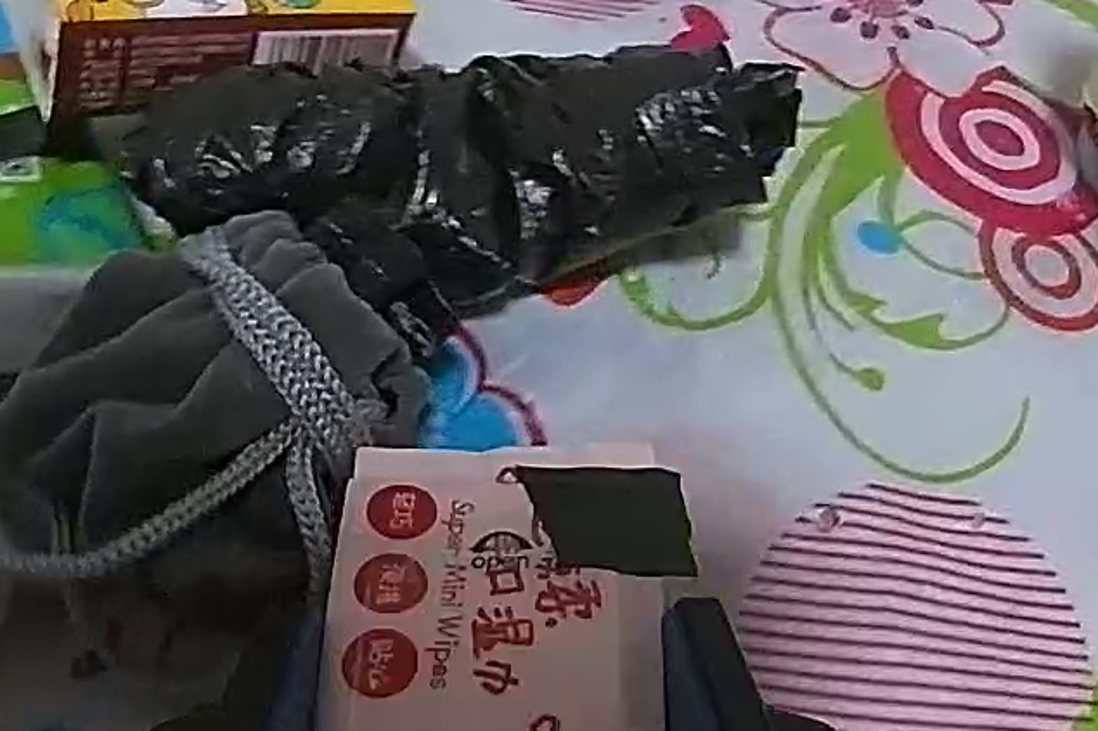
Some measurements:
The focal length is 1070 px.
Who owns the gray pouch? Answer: Can't tell from the photo.
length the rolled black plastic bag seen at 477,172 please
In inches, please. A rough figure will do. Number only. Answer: 4
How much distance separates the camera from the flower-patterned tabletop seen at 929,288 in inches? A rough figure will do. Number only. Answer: 7
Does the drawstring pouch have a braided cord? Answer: Yes, it does.
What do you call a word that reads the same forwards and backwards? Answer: A palindrome
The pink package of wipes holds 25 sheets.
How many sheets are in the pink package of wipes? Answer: 25 sheets
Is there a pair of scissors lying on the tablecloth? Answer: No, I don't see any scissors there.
